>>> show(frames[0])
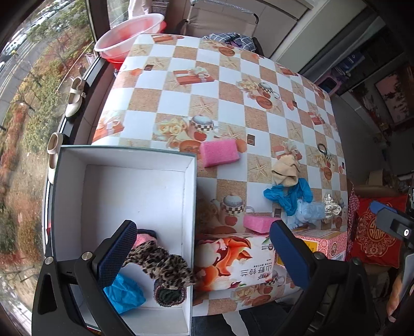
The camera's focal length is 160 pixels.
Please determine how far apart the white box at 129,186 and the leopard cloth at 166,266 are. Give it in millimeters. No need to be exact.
From the white box at 129,186 to the leopard cloth at 166,266 it is 163 mm.

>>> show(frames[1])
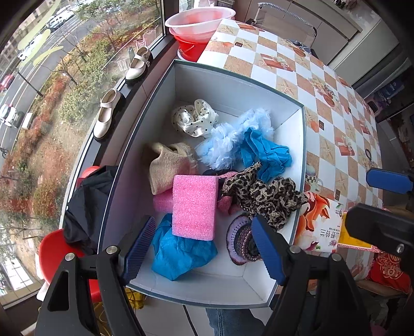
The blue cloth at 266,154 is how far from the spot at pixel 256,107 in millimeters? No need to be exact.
As the crow flies, the spot at pixel 256,107 to the blue cloth at 266,154 is 93 mm.

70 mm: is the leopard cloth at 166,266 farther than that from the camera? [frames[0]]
Yes.

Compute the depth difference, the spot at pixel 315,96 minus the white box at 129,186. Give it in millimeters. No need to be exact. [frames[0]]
From the camera, the spot at pixel 315,96 is more distant than the white box at 129,186 by 185 mm.

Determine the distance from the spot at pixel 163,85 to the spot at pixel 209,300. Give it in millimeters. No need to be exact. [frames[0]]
The Euclidean distance from the spot at pixel 163,85 to the spot at pixel 209,300 measures 479 mm.

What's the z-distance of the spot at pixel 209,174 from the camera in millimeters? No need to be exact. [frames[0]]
The spot at pixel 209,174 is at a depth of 305 mm.

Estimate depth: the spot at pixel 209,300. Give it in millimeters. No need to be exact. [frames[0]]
The spot at pixel 209,300 has a depth from the camera of 253 mm.

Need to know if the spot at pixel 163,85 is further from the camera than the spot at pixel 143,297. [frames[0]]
Yes.

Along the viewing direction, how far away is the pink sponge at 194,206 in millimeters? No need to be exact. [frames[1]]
The scene depth at the pink sponge at 194,206 is 164 mm.

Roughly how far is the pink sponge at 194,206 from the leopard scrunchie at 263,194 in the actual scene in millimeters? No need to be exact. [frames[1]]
Measured in 3D, the distance from the pink sponge at 194,206 to the leopard scrunchie at 263,194 is 74 mm.

